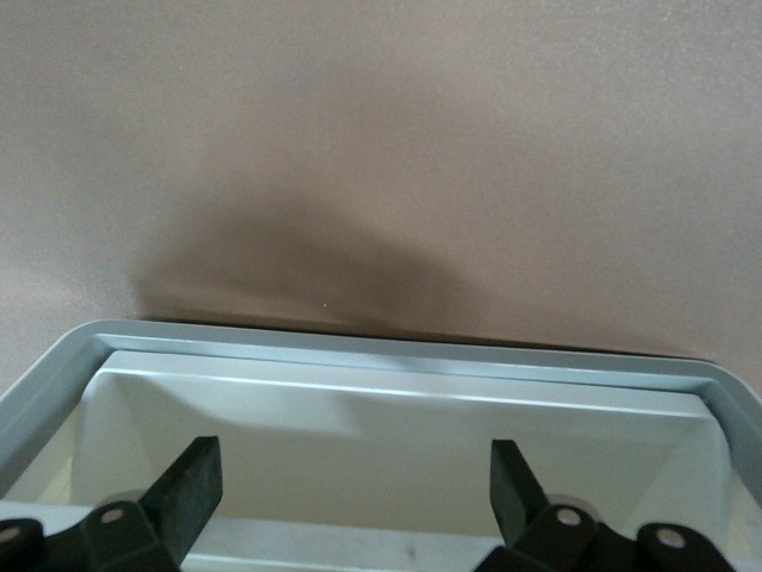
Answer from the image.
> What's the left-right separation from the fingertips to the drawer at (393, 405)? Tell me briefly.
Close to 1.4cm to the right.
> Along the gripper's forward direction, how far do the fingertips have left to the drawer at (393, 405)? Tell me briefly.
2.3cm or so.
